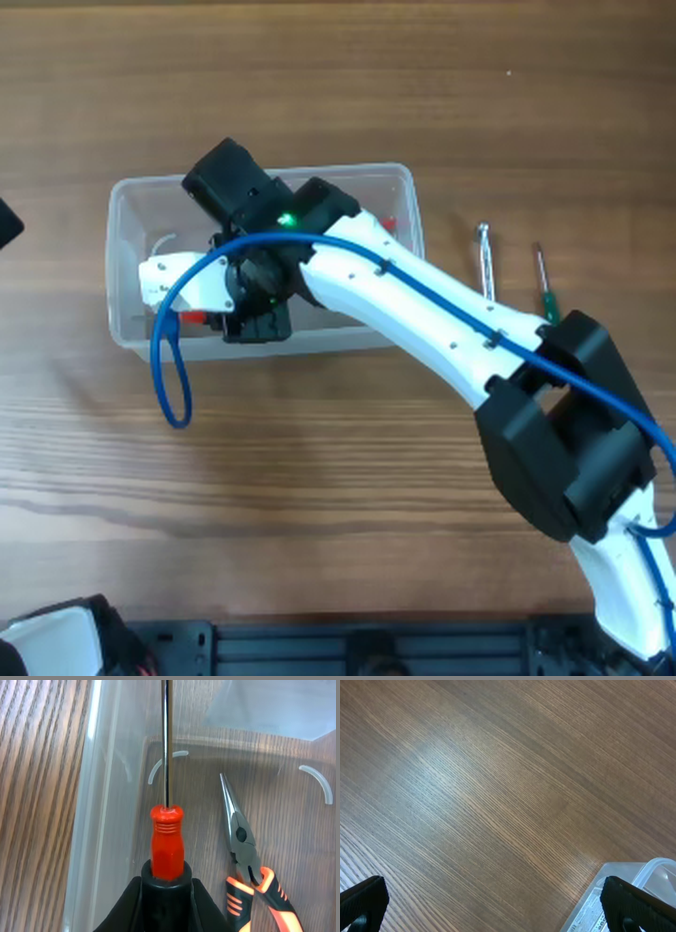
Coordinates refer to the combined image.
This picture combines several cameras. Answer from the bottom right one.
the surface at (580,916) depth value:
0.286 metres.
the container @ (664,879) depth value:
0.326 metres.
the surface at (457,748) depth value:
0.320 metres.
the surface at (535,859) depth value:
0.307 metres.
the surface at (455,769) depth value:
0.315 metres.
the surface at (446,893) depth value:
0.285 metres.
